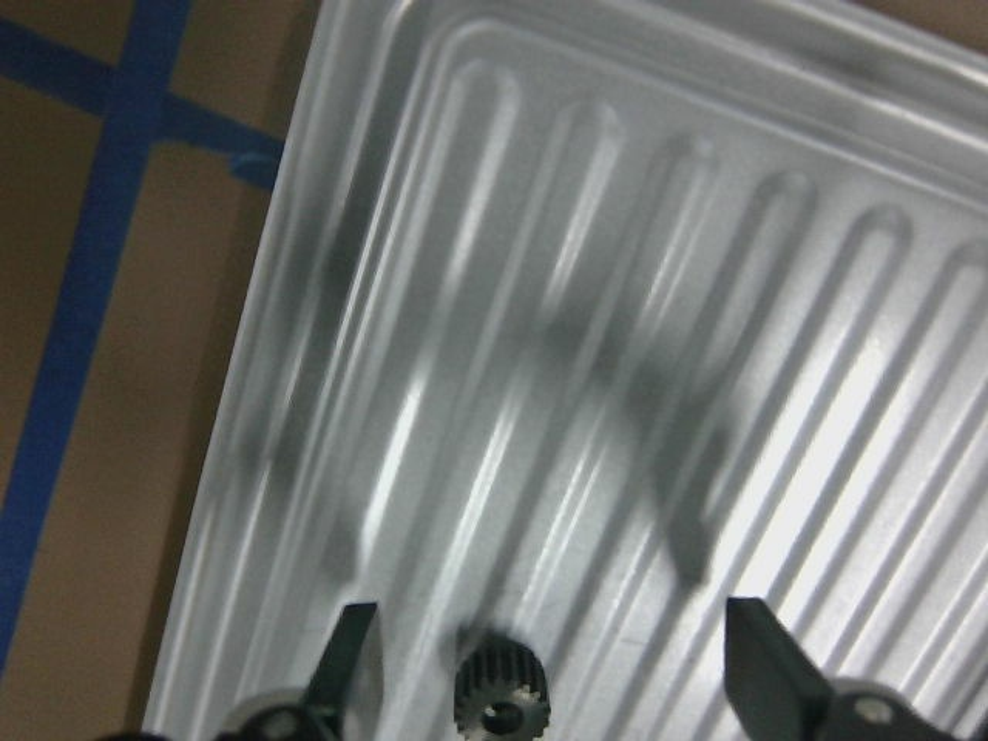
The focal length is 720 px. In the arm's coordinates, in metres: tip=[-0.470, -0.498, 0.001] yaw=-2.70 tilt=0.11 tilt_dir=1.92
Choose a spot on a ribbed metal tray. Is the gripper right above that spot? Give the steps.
Ribbed metal tray: pixel (612, 346)
Going straight down, the gripper lands at: (549, 620)
Gap right in the picture ≈ 0.013 m
Gap up in the picture ≈ 0.063 m
Picture right, in the arm's axes = (cos(yaw), sin(yaw)) = (cos(-2.70), sin(-2.70)) = (-0.904, -0.427)
Picture up, in the arm's axes = (-sin(yaw), cos(yaw)) = (0.427, -0.904)
Move = gap right × picture right + gap up × picture up = 0.013 × (-0.904, -0.427) + 0.063 × (0.427, -0.904) = (0.015, -0.063) m
Goal = tip + move = (-0.470, -0.498) + (0.015, -0.063) = (-0.455, -0.561) m
Length of the move = √(0.015² + (-0.063)²) = 0.065 m
Lined up (within 0.02 m)? 0.065 ≥ 0.02, so no
